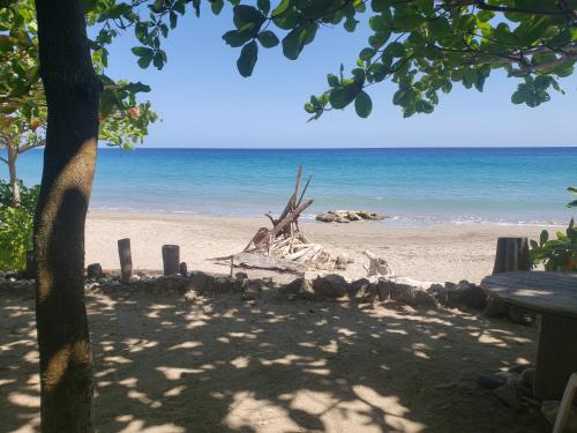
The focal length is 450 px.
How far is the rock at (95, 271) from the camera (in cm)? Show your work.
Edges: (86, 271), (102, 271)
True size ≈ 25.2 cm
Size in the image = 102 - 86 = 16 px
Depth = focal length * true size / size in the image = 450 * 25.2 / 16 = 708.8 cm
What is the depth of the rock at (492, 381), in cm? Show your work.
Edges: (476, 382), (504, 381)
True size ≈ 21.9 cm
Size in the image = sqrt((504 - 476)^2 + (382 - 381)^2) = 28 px
Depth = focal length * true size / size in the image = 450 * 21.9 / 28 = 352.0 cm
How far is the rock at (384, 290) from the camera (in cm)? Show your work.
Edges: (384, 278), (381, 301)
True size ≈ 31.5 cm
Size in the image = sqrt((384 - 381)^2 + (301 - 278)^2) = 23 px
Depth = focal length * true size / size in the image = 450 * 31.5 / 23 = 616.3 cm
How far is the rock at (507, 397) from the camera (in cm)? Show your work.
Edges: (499, 386), (521, 408)
True size ≈ 22.5 cm
Size in the image = sqrt((521 - 499)^2 + (408 - 386)^2) = 31 px
Depth = focal length * true size / size in the image = 450 * 22.5 / 31 = 326.6 cm
